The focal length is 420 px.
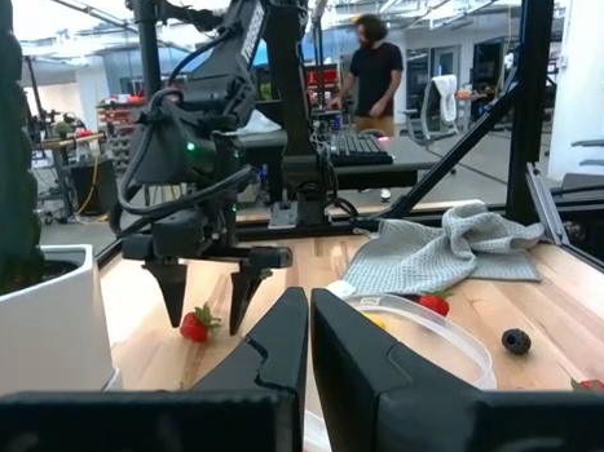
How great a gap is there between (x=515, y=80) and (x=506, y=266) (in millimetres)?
326

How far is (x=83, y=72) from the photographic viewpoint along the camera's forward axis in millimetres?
4664

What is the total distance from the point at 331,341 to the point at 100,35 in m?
5.46

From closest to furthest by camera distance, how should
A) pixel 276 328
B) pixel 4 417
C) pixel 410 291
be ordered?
pixel 4 417 → pixel 276 328 → pixel 410 291

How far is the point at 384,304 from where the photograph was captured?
1.662 feet

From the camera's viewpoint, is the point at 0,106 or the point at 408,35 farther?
the point at 408,35

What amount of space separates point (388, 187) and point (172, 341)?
0.75 m

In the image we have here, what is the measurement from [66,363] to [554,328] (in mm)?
463

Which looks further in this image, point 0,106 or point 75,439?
point 0,106

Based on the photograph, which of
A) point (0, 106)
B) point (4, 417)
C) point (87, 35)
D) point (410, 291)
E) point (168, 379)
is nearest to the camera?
point (4, 417)

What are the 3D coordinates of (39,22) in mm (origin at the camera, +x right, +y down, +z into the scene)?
(-2938, -2281, 4452)

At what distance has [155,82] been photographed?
111.3 cm

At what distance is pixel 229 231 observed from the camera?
0.44 meters

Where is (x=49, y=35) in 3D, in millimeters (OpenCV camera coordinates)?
(-2849, -2157, 4506)

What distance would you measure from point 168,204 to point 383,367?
344mm

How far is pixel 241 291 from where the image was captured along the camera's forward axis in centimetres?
44.5

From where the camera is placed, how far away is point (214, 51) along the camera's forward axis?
45.8 cm

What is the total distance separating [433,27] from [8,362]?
16.846ft

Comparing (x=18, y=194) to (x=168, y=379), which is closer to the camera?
(x=18, y=194)

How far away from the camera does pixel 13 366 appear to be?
10.93 inches

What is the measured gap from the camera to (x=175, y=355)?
1.438 ft

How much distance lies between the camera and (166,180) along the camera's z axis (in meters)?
0.36

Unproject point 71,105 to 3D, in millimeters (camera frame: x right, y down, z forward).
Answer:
(-2732, -1436, 4759)
